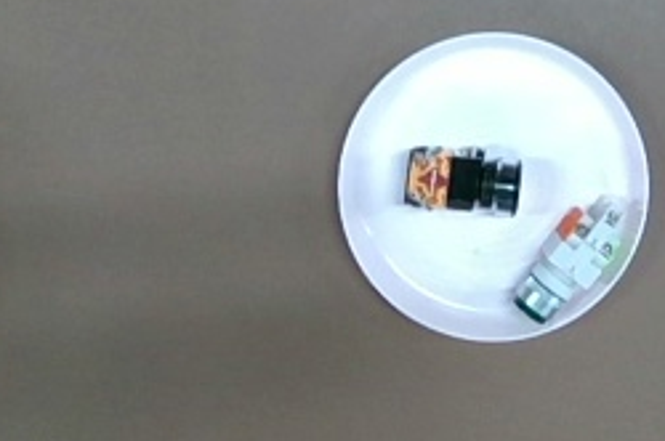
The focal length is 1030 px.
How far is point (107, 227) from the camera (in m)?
0.631
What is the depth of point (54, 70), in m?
0.628
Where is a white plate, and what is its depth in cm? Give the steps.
Pixel: (506, 91)
Edge pixels: (339, 187), (647, 187)
Apparent span = 647 - 339 = 308 px
Actual span ≈ 18.5 cm
Depth = focal length · actual span / apparent span = 1030 · 18.5 / 308 = 61.9 cm
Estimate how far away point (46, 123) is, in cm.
63.0
